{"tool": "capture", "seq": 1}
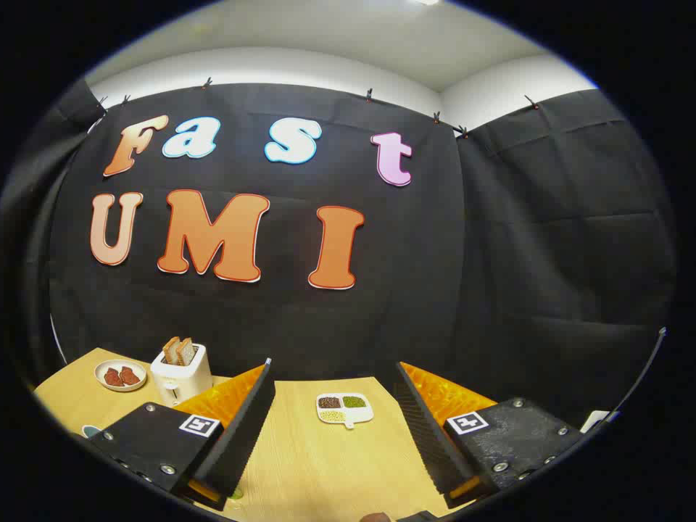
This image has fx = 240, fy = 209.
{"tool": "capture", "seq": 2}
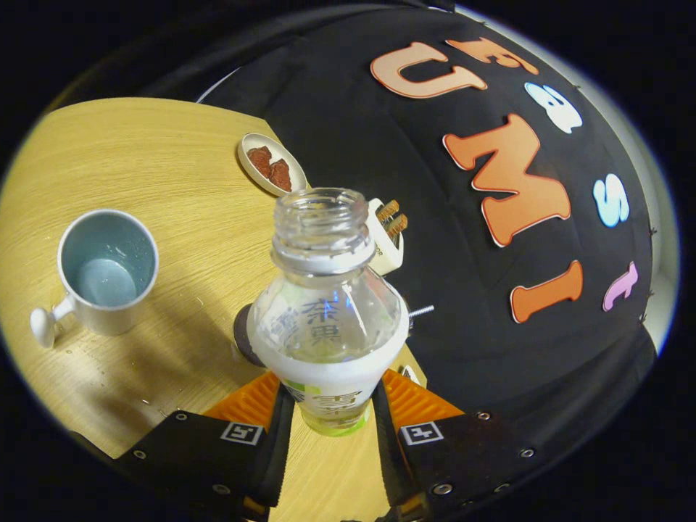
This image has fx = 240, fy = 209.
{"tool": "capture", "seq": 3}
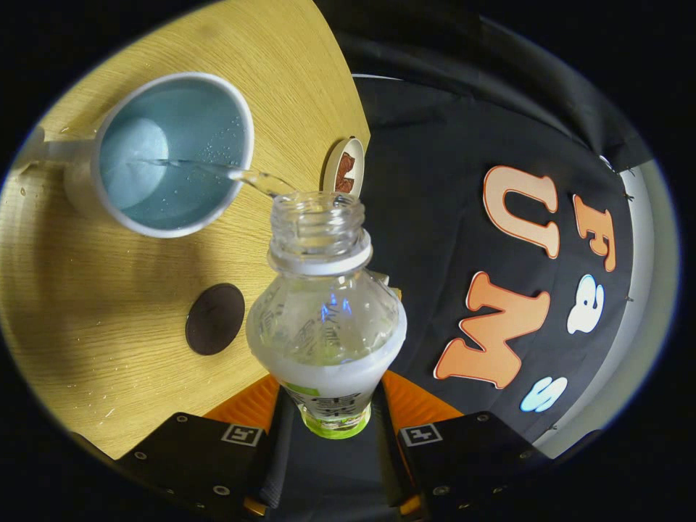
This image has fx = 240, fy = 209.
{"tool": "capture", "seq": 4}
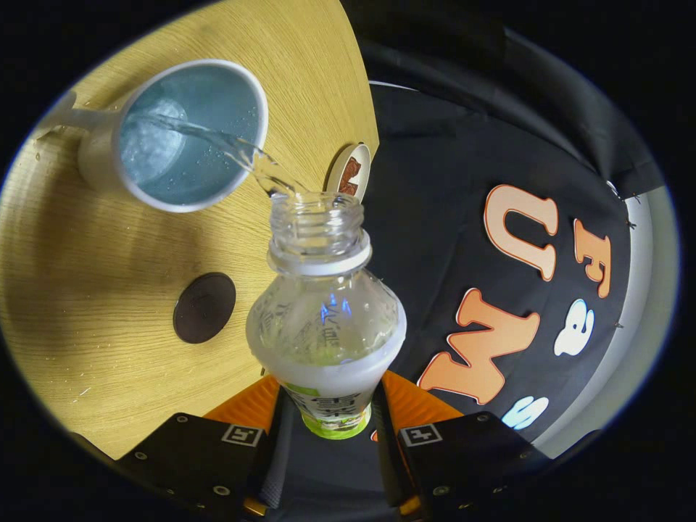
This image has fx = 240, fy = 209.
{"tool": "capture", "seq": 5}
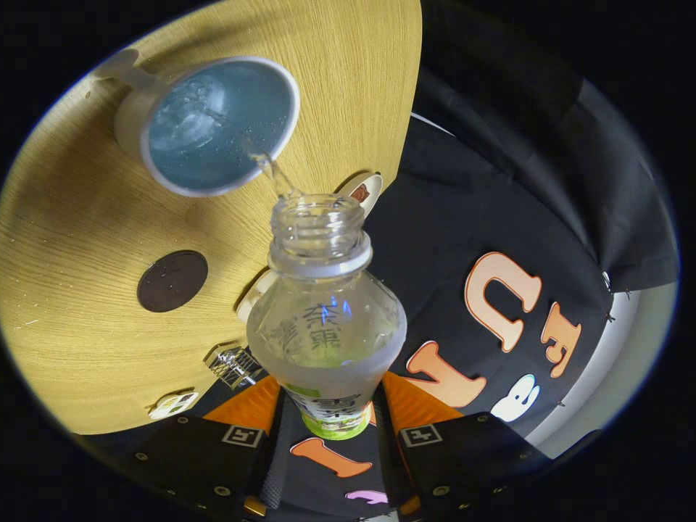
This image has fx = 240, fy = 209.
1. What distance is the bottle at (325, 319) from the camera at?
0.075 m
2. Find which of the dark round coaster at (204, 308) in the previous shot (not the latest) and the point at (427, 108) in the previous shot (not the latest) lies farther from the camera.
the point at (427, 108) in the previous shot (not the latest)
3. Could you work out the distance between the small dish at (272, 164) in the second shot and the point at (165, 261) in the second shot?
0.429 m
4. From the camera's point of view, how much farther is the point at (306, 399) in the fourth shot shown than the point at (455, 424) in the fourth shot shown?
0.024 m
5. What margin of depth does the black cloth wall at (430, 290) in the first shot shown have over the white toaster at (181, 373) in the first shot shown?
0.488 m
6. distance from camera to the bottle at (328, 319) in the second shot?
0.073 m
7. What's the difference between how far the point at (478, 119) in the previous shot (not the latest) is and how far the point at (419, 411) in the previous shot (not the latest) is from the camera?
0.632 m
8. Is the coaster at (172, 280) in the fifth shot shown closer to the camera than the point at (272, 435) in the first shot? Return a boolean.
true
